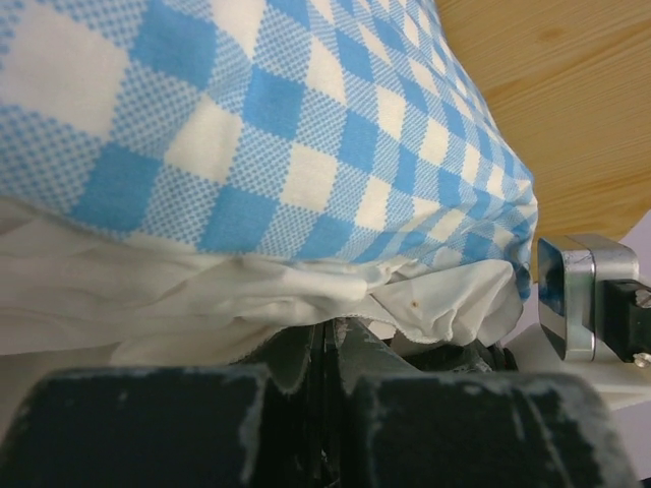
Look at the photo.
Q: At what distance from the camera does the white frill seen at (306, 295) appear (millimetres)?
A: 82
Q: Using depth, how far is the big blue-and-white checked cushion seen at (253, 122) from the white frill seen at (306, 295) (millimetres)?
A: 37
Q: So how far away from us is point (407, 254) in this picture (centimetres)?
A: 11
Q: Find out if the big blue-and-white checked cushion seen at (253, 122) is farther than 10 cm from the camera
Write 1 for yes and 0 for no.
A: 0
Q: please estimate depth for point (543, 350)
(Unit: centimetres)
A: 16
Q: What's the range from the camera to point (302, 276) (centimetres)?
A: 8
